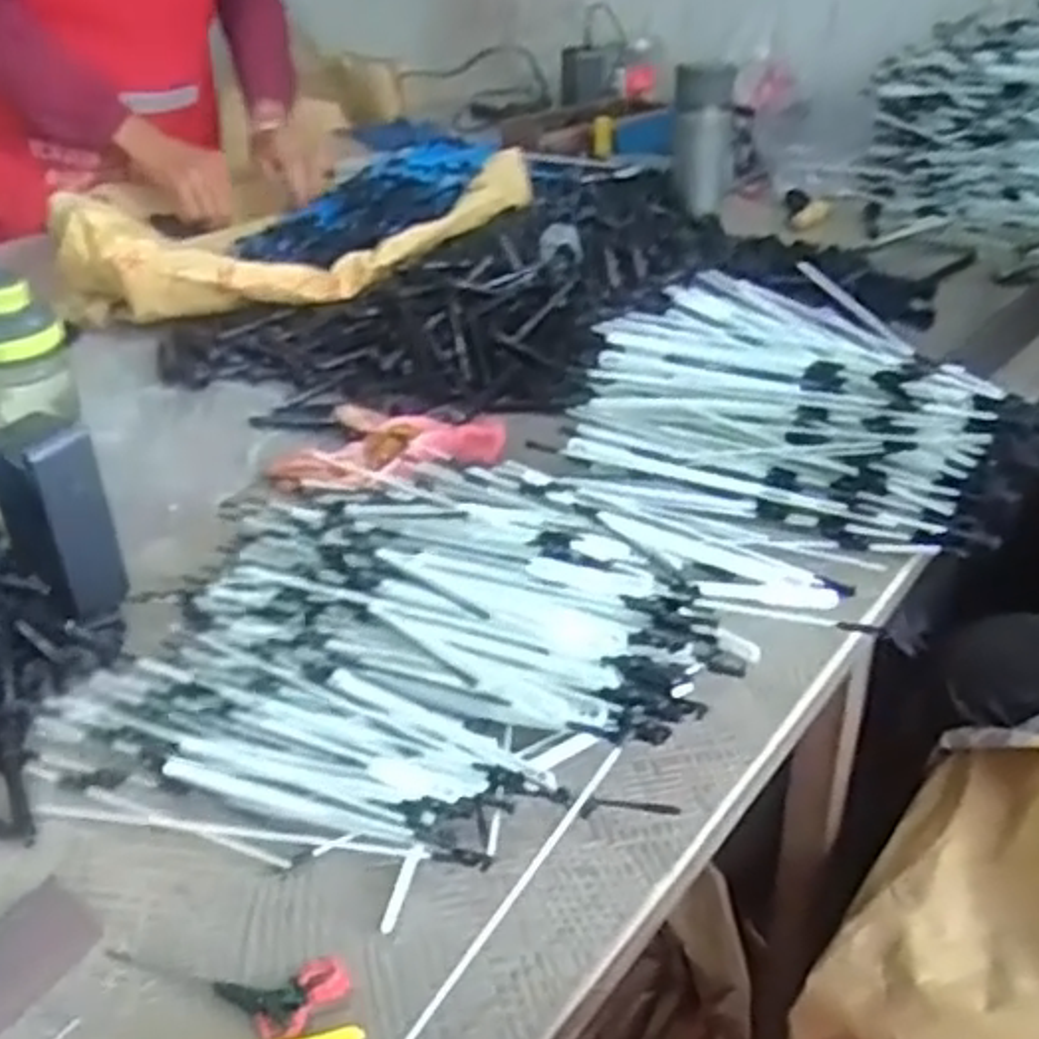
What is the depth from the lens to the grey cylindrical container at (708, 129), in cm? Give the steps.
Opposite edges: (706, 62), (700, 216)
Physical size parallel to the image plane ~ 19.7 cm
Size in the image = sqrt((706 - 700)**2 + (216 - 62)**2) = 154 px
Focal length ~ 1120 px
Depth = focal length * physical size / size in the image = 1120 * 19.7 / 154 = 143.3 cm
